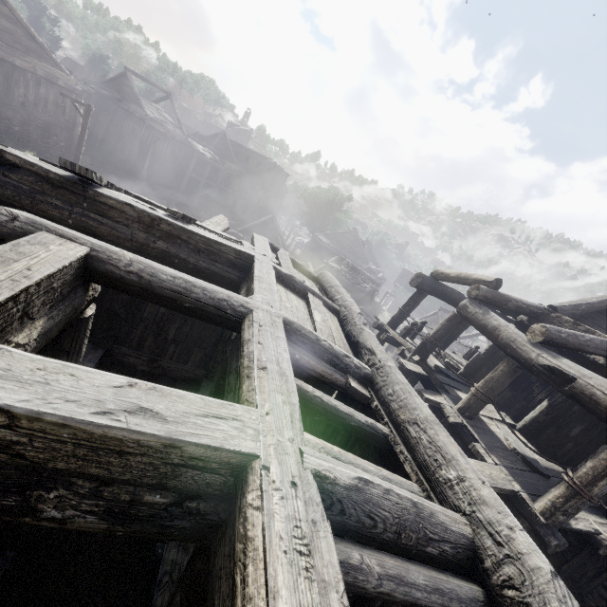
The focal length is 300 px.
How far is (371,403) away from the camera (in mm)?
4211

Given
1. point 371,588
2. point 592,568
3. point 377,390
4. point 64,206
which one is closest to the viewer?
point 371,588

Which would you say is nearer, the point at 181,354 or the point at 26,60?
the point at 181,354

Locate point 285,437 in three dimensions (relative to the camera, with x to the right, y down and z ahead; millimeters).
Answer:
(-117, 891, 2016)

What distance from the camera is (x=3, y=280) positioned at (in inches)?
81.7

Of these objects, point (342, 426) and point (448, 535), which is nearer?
point (448, 535)

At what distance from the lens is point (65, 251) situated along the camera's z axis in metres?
2.78

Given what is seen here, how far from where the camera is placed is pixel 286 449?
6.34ft

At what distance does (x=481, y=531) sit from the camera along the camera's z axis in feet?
8.27

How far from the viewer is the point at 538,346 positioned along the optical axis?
6199 millimetres

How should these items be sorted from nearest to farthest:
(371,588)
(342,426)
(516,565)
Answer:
(371,588) < (516,565) < (342,426)

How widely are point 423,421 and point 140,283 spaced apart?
351 centimetres

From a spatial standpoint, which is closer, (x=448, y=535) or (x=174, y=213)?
(x=448, y=535)

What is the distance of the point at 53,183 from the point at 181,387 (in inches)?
177

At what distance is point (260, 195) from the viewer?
48562mm

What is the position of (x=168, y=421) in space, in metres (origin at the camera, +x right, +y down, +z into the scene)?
(-0.76, 0.67, 1.71)

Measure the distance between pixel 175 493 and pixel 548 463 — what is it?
8.12 m

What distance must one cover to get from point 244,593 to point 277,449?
69 centimetres

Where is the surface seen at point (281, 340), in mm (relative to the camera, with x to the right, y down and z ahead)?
(-240, 404, 3271)

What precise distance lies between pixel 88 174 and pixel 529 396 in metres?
10.8

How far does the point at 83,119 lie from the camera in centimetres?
1675

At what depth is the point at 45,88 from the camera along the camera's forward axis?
1933cm

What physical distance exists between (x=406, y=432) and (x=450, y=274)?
7.39m
